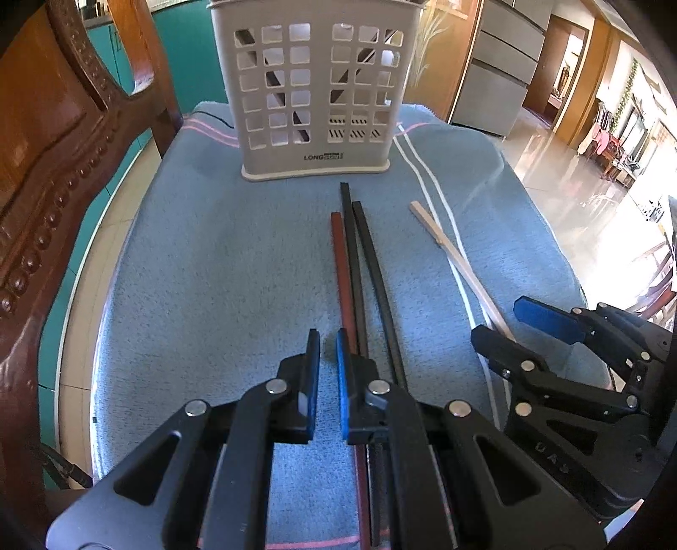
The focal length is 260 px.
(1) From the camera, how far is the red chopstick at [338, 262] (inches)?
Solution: ~6.3 inches
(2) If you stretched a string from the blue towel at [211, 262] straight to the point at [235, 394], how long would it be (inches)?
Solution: ~3.4 inches
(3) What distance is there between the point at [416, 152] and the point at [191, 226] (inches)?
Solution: ~8.8 inches
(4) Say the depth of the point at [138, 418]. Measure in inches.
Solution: ~3.6 inches
